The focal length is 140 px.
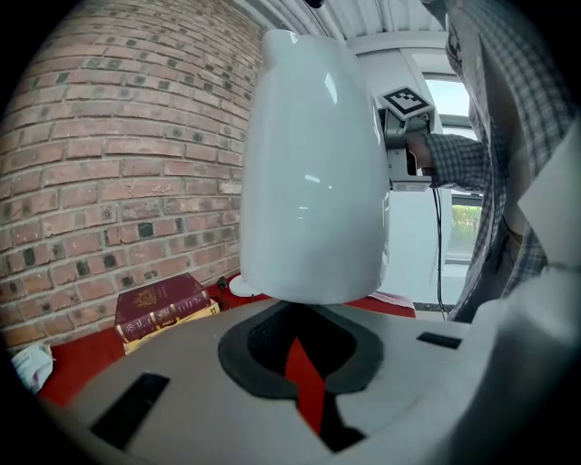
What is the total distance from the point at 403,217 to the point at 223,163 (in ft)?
3.07

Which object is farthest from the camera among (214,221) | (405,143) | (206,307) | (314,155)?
(214,221)

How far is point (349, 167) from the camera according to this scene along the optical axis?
2.85 inches

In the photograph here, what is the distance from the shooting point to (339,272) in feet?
0.26

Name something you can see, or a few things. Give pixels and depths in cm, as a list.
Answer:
- kettle (313, 164): 7.2 cm

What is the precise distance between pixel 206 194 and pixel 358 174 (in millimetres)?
484

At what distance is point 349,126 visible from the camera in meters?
0.07

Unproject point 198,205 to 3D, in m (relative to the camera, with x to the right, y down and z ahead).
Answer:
(-0.308, -0.081, 0.394)

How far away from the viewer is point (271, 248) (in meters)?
0.08

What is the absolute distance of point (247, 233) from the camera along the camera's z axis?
0.09 meters

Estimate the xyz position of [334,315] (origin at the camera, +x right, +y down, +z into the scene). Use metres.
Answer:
(0.025, 0.051, 0.073)

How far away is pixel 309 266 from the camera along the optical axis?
3.11 inches

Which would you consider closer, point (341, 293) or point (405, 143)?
point (341, 293)

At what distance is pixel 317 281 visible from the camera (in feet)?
0.26

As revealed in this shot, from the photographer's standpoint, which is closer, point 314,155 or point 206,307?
point 314,155

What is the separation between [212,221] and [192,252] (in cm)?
12.5

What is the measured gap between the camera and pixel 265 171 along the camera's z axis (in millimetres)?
80

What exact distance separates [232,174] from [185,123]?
0.25 metres
